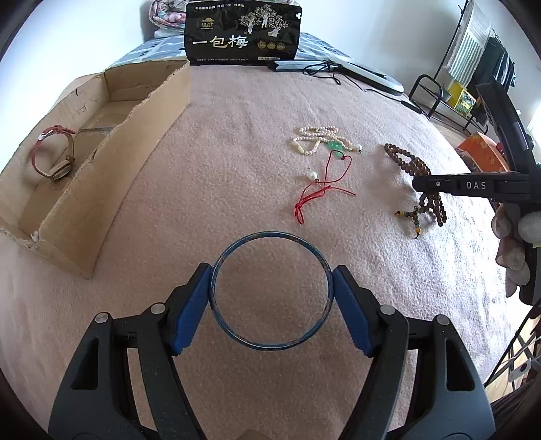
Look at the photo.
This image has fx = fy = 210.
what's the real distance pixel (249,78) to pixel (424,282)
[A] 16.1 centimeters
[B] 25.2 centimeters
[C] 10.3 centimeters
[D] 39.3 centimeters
[D] 39.3 centimeters
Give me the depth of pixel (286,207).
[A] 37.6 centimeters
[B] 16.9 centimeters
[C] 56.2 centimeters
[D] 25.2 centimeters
[B] 16.9 centimeters
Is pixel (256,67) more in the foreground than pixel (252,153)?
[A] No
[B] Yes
[A] No
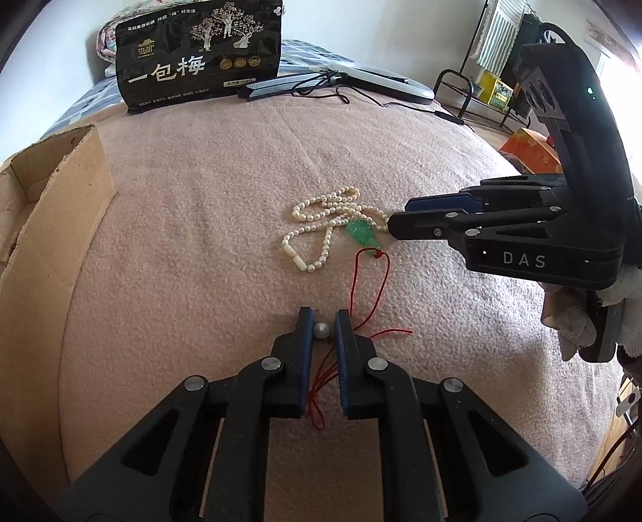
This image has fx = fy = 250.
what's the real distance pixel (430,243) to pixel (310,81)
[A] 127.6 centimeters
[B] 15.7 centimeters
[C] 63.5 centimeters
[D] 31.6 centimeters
[D] 31.6 centimeters
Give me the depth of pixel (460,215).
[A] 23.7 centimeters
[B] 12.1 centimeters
[B] 12.1 centimeters
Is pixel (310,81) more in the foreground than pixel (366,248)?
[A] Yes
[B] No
[B] No
